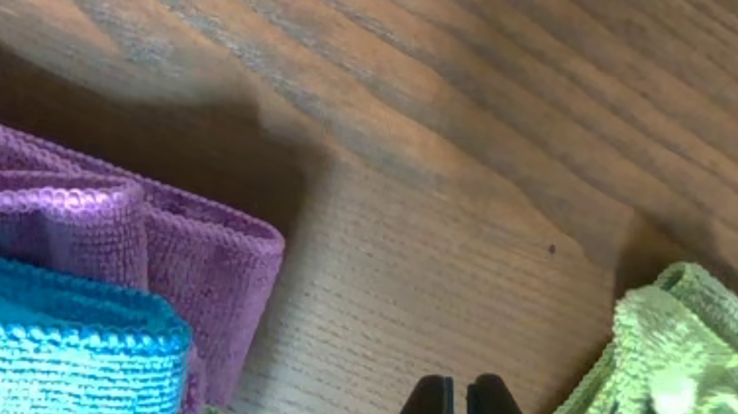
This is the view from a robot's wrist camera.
<question>How far back from the lens is the surface at (393, 53)? No need to be exact.</question>
<answer>20 cm</answer>
<question>depth of the surface at (203, 6)
No need to be exact.</question>
<answer>19 cm</answer>
<question>Estimate how far from the lens the surface at (159, 205) is. No need to be exact.</question>
<answer>19 cm</answer>
